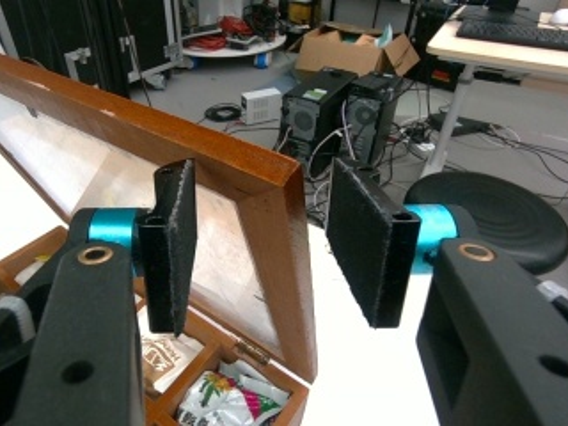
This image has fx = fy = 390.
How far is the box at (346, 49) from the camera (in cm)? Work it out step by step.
True size: about 68.1 cm
Edge pixels: (301, 52), (412, 46)
Size in pixels = sqrt((412 - 301)^2 + (52 - 46)^2) = 111 px
Distance = focal length * true size / size in pixels = 390 * 68.1 / 111 = 239.3 cm
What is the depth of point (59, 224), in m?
0.435
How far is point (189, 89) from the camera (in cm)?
251.4
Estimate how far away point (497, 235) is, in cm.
74.4
